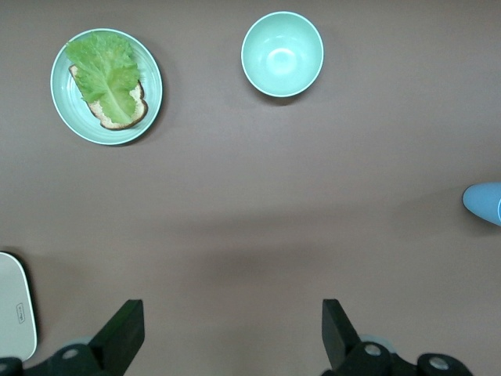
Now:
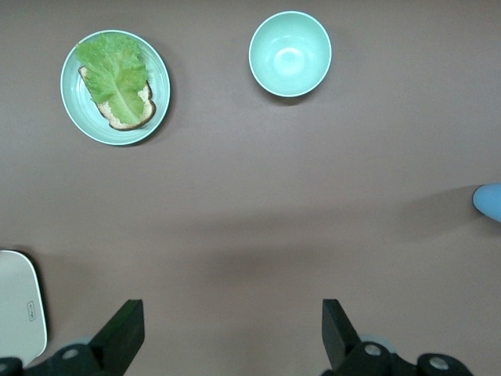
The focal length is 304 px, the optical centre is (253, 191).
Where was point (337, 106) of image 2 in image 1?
[330, 106]
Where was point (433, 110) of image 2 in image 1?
[424, 111]
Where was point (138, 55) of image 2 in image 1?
[129, 54]
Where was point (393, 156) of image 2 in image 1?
[384, 156]
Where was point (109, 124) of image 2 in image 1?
[101, 124]
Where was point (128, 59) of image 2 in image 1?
[120, 58]
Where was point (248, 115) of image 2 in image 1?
[241, 115]
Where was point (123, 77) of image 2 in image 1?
[114, 77]
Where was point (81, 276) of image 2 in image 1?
[71, 277]
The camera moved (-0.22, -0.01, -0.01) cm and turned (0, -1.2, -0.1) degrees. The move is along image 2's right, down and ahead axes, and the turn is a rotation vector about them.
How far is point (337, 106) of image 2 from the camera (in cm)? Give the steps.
Match in image 1: (330, 106)
Lens distortion: small
Corrected for the turn = (330, 106) rotated by (0, 1.2, 0.1) degrees = (337, 106)
Parallax in x = 337 - 337 = 0 px, too small to triangulate
Depth: about 55.1 cm
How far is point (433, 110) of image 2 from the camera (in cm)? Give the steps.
Match in image 1: (424, 111)
Lens distortion: small
Corrected for the turn = (424, 111) rotated by (0, 1.2, 0.1) degrees = (433, 110)
Parallax in x = 433 - 433 = 0 px, too small to triangulate
Depth: about 54.7 cm
